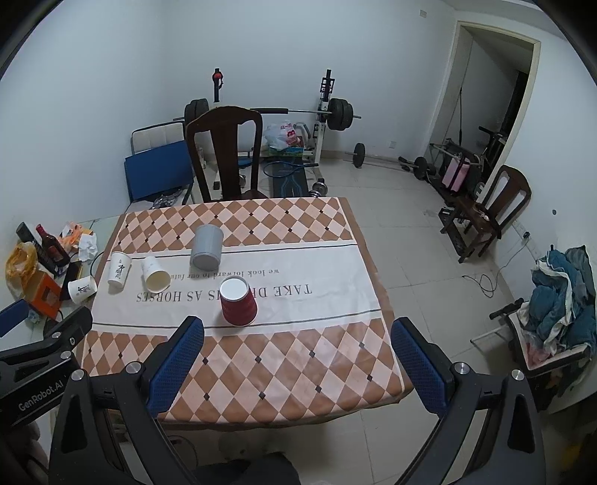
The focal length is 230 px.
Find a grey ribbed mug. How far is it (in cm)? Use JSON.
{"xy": [206, 254], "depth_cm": 54.7}
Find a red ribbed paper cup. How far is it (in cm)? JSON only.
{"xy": [239, 305], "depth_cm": 45.4}
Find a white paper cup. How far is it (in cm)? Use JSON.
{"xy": [156, 278], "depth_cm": 51.8}
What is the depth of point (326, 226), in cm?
74.2
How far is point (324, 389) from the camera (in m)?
0.429
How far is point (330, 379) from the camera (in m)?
0.445
